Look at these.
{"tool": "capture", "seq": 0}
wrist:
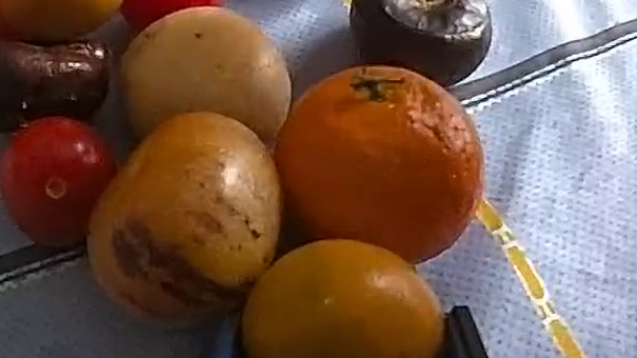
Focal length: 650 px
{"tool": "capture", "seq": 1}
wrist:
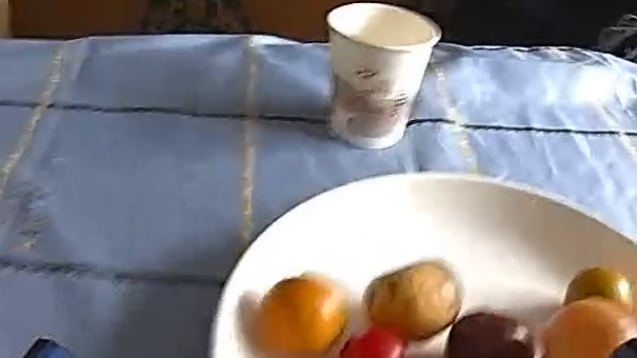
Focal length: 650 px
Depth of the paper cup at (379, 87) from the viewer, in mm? 428 mm
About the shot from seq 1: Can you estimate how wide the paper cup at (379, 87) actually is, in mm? 66 mm
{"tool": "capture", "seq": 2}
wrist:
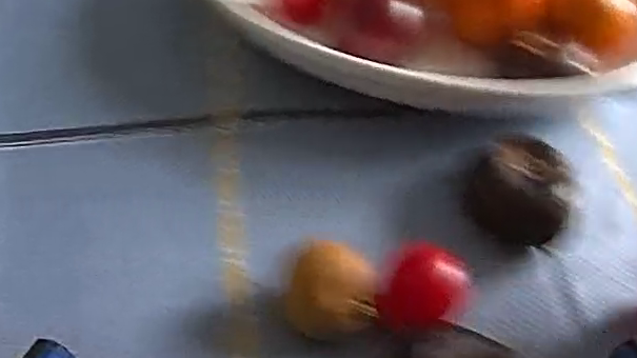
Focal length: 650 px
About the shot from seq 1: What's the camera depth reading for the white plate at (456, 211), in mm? 373 mm
